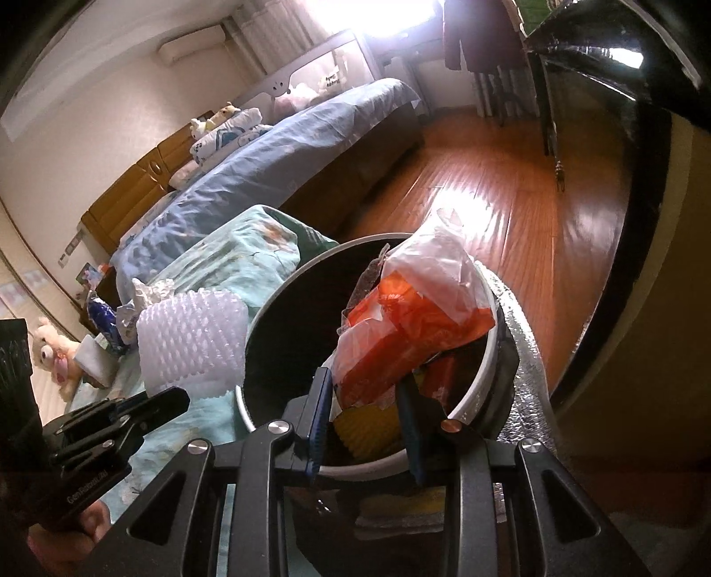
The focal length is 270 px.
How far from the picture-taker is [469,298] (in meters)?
0.08

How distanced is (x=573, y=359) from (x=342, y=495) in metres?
0.24

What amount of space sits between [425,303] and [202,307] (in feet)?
0.44

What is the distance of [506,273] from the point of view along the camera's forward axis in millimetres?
732

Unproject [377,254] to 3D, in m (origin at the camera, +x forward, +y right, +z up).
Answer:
(0.256, 0.015, 0.047)

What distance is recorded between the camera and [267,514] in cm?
4.5

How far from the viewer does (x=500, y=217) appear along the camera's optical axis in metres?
0.90

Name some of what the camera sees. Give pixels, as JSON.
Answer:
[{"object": "foam net sleeve", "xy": [191, 340]}]

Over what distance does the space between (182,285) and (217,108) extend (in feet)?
10.57

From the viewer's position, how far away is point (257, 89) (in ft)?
5.79

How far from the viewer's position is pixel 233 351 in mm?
142

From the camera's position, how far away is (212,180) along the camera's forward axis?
0.70 metres

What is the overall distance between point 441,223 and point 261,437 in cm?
9.1

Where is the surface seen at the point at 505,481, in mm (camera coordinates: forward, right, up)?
(61, 43, -53)

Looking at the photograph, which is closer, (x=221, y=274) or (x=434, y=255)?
(x=434, y=255)

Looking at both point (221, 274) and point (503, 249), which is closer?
point (221, 274)

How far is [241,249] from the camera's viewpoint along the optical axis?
12.43 inches
